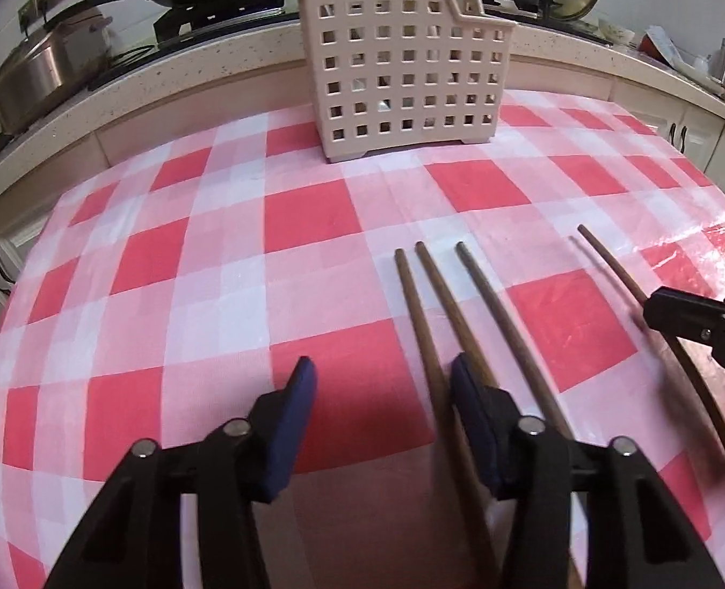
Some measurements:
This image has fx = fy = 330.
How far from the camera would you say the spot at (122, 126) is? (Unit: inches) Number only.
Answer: 10.6
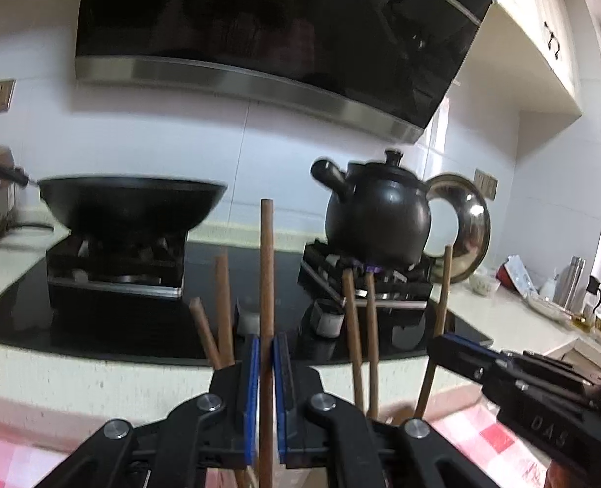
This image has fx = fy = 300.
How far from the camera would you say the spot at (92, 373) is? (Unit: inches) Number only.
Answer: 8.3
